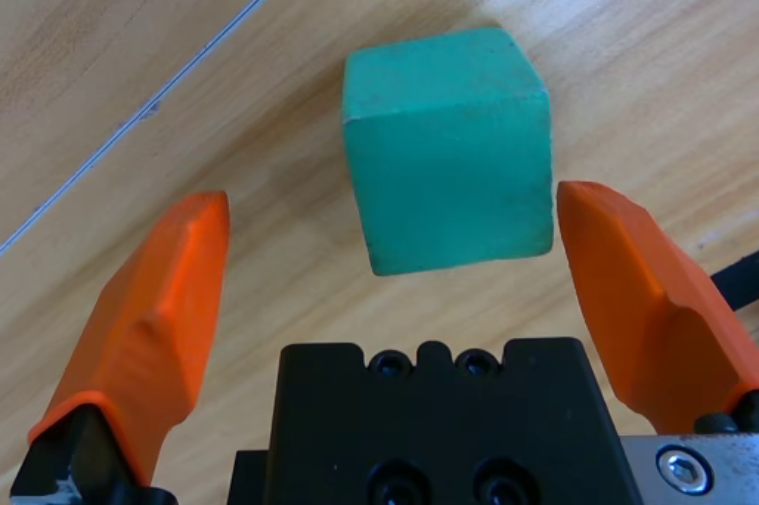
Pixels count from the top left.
1. distance from camera to the green cube, in millimeters? Digits only.
109
2. How far should the jaws open to grab the green cube, in millimeters? Digits only.
39
